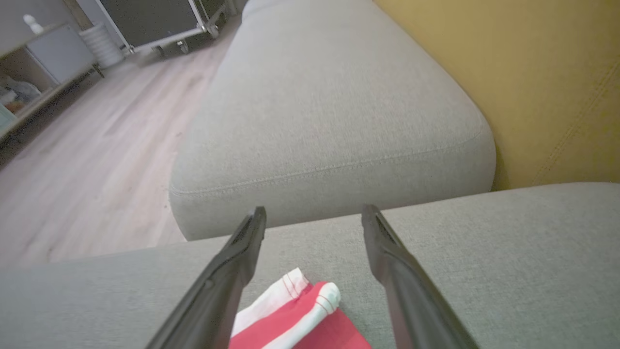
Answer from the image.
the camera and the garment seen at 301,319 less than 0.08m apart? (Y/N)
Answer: N
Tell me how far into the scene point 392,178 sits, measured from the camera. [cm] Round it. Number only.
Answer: 35
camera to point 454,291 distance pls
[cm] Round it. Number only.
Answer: 18
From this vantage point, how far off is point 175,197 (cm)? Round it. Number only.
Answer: 39
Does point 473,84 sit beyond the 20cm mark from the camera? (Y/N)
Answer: Y
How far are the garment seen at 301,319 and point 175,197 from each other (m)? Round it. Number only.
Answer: 0.33
